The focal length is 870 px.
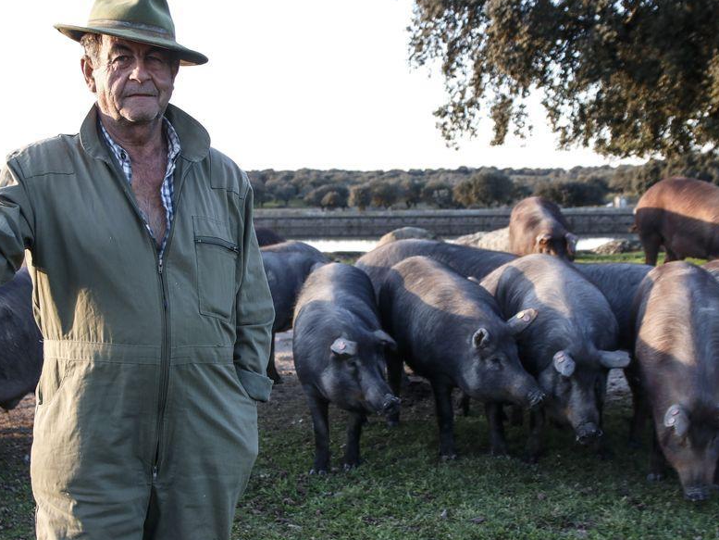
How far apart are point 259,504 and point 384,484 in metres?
1.02

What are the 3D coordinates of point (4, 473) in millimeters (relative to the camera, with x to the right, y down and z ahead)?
(-3020, 1730, 7331)

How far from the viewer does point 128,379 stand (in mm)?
2907

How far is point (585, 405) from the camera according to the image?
714 cm

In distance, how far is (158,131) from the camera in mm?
3270

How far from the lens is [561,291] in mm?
8209

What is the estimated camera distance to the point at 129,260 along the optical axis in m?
2.96

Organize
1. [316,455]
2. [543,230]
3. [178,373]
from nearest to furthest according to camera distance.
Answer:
1. [178,373]
2. [316,455]
3. [543,230]

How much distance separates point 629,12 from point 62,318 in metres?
15.0

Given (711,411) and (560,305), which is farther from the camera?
(560,305)

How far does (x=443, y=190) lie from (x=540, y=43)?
46.7 m

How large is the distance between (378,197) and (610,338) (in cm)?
5043

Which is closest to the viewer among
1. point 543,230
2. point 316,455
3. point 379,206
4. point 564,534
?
point 564,534

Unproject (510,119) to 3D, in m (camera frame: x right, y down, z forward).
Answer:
(3.01, -3.01, 17.59)

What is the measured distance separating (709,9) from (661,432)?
430 inches

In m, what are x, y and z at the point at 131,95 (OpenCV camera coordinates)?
(-0.81, -0.62, 3.10)

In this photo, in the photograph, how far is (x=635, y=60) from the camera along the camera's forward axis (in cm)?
1591

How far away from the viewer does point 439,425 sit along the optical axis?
7.97 meters

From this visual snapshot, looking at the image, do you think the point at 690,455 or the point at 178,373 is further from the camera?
the point at 690,455

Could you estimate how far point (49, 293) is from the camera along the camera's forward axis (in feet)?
9.84

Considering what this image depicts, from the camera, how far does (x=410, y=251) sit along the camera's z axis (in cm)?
1064

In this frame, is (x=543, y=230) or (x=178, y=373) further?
(x=543, y=230)

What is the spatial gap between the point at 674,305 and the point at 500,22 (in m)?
9.47
